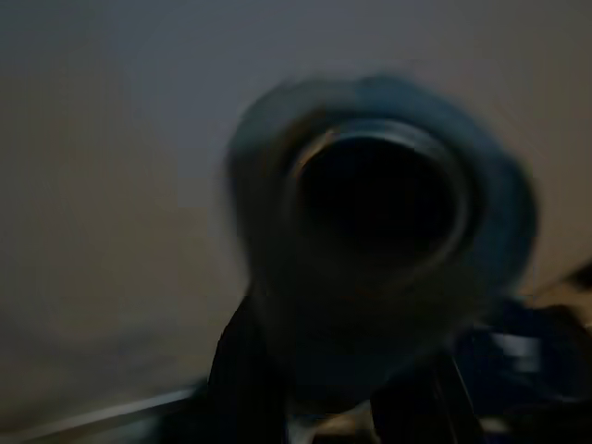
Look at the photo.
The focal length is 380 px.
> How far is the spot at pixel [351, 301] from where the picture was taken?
7 cm
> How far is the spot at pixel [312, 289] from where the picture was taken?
8 cm
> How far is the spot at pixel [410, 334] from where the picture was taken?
6 cm
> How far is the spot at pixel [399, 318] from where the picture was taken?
7 cm
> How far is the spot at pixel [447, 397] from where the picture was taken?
6 cm
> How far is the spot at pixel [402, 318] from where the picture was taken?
7 cm
